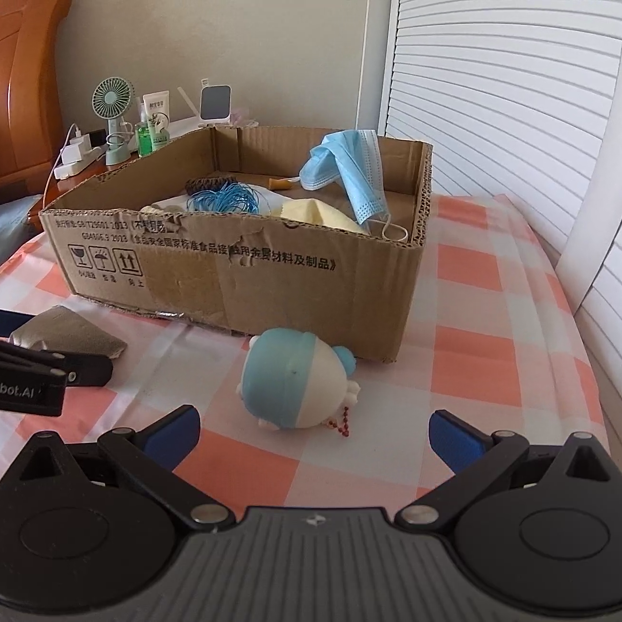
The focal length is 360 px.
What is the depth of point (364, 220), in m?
0.252
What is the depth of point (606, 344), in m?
0.248
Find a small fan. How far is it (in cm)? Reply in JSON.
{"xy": [113, 95], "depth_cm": 57.6}
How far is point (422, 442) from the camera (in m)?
0.165
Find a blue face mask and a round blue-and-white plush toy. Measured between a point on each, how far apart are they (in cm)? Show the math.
Blue face mask: at (347, 156), depth: about 25.2 cm
Round blue-and-white plush toy: at (294, 383), depth: about 14.6 cm
Difference across the image: about 15.8 cm
Depth difference = 25.2 - 14.6 = 10.6 cm
Total distance = sqrt(difference across the image^2 + depth difference^2) = sqrt(15.8^2 + 10.6^2) = 19.0 cm
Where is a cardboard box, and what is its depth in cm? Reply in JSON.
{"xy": [246, 273], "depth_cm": 17.6}
